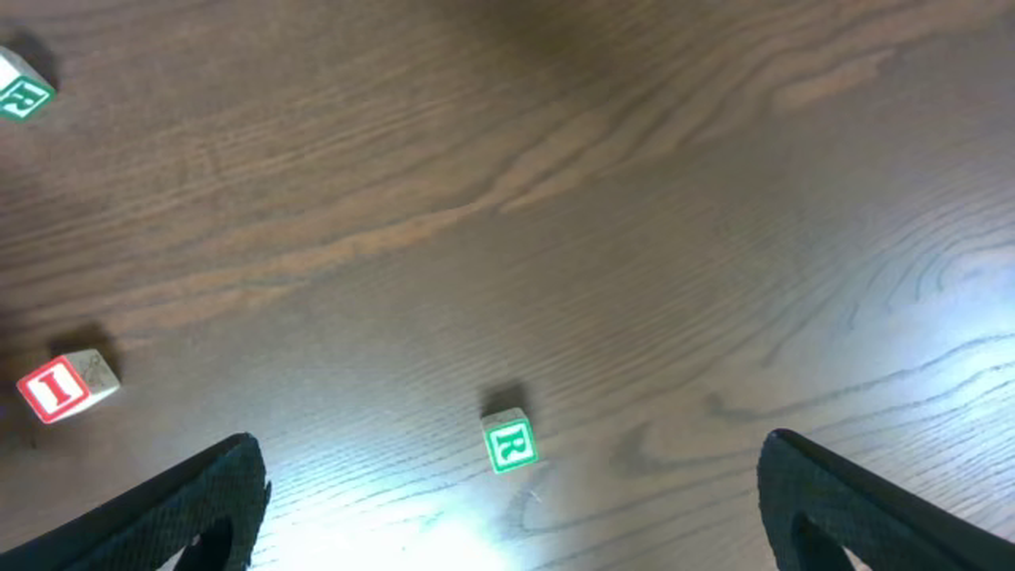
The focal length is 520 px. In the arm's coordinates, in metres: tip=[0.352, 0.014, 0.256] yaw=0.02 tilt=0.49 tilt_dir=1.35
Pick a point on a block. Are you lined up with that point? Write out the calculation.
Block: at (75, 381)
Spot straight below the gripper: (455, 350)
Gap right in the picture ≈ -0.223 m
Gap up in the picture ≈ -0.015 m
Picture right, in the arm's axes = (cos(yaw), sin(yaw)) = (cos(0.02), sin(0.02)) = (1.000, 0.020)
Picture up, in the arm's axes = (-sin(yaw), cos(yaw)) = (-0.020, 1.000)
Move = gap right × picture right + gap up × picture up = -0.223 × (1.000, 0.020) + (-0.015) × (-0.020, 1.000) = (-0.223, -0.019) m
New position = tip + move = (0.352, 0.014) + (-0.223, -0.019) = (0.129, -0.005) m
Length of the move = √((-0.223)² + (-0.019)²) = 0.224 m
Lined up (within 0.02 m)? 0.224 ≥ 0.02, so no
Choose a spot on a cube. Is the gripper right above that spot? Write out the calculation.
Cube: at (26, 92)
Spot straight below the gripper: (455, 350)
Gap right in the picture ≈ -0.261 m
Gap up in the picture ≈ 0.158 m
Picture right, in the arm's axes = (cos(yaw), sin(yaw)) = (cos(0.02), sin(0.02)) = (1.000, 0.020)
Picture up, in the arm's axes = (-sin(yaw), cos(yaw)) = (-0.020, 1.000)
Move = gap right × picture right + gap up × picture up = -0.261 × (1.000, 0.020) + 0.158 × (-0.020, 1.000) = (-0.264, 0.153) m
New position = tip + move = (0.352, 0.014) + (-0.264, 0.153) = (0.088, 0.167) m
Length of the move = √((-0.264)² + 0.153²) = 0.305 m
Lined up (within 0.02 m)? 0.305 ≥ 0.02, so no
